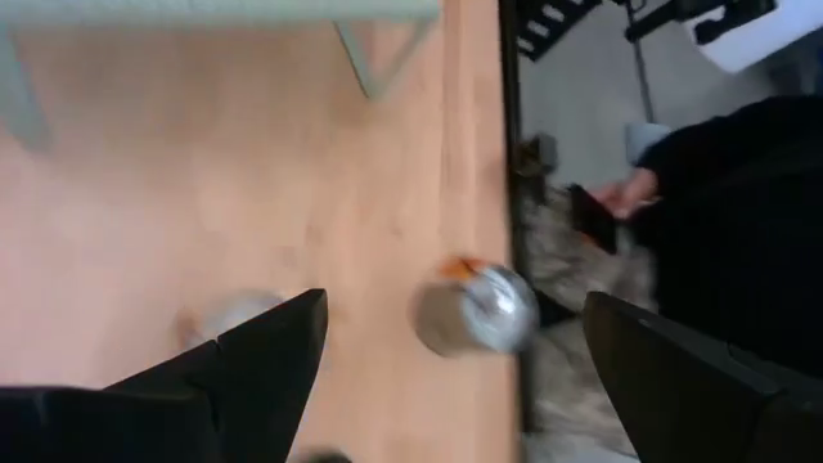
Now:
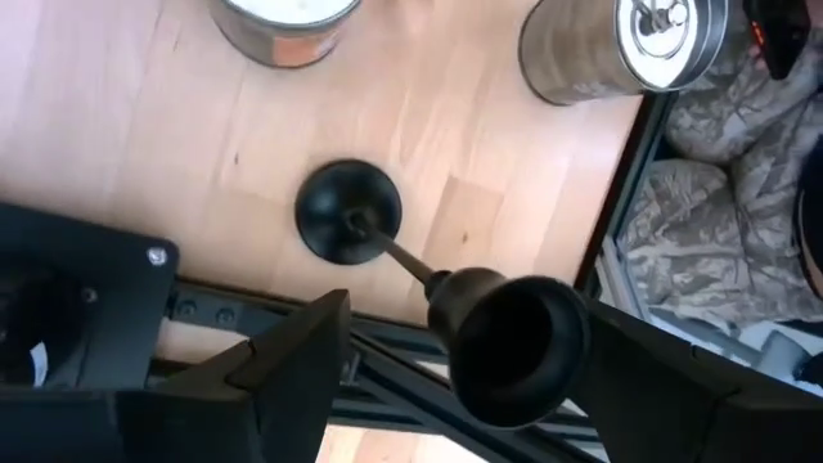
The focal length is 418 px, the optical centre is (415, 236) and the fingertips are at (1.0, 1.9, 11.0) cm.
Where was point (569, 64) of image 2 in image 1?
[448, 340]
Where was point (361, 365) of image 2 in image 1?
out of view
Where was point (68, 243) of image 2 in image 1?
out of view
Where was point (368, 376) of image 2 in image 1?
out of view
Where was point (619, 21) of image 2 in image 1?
[466, 317]
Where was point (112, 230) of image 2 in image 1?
out of view
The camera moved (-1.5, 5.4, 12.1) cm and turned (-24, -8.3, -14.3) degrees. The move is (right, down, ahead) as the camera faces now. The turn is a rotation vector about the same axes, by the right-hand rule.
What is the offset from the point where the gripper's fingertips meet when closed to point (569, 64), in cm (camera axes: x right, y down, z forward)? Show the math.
Match in image 1: (448, 340)
Lens distortion: small
Without the rotation = (448, 340) rotated by (24, 8.3, 14.3) degrees = (504, 177)
Shift in y = 177 - 64 = 113 px
Pixels from centre = 177 - 236 = -59 px
Depth = (focal length · move down - pixels from centre · move ahead) / shift = (418 · 5.4 - (-59) · 12.1) / 113 = (2257.2 - (-713.9)) / 113 = 2971.1 / 113 = 26.3 cm
Right of the camera = (x - centre x) · depth / focal length = (569 - 415) · 26.3 / 418 = 9.7 cm
Down from the camera = (y - centre y) · depth / focal length = (64 - 236) · 26.3 / 418 = -10.8 cm
Offset = (right, down, depth) - fingertips = (9.7, -10.8, 26.3) - (1.0, 1.9, 11.0) = (8.7, -12.7, 15.3) cm
Between the fingers? no
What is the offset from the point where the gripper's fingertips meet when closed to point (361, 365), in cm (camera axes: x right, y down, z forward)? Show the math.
Match in image 1: out of view, so can't triangulate
Depth by eye ≈ 23.7 cm
Right of the camera = (x - centre x) · depth / focal length = (361 - 415) · 23.7 / 418 = -3.1 cm
Down from the camera = (y - centre y) · depth / focal length = (365 - 236) · 23.7 / 418 = 7.3 cm
Offset = (right, down, depth) - fingertips = (-3.1, 7.3, 23.7) - (1.0, 1.9, 11.0) = (-4.1, 5.4, 12.7) cm
Between the fingers? no
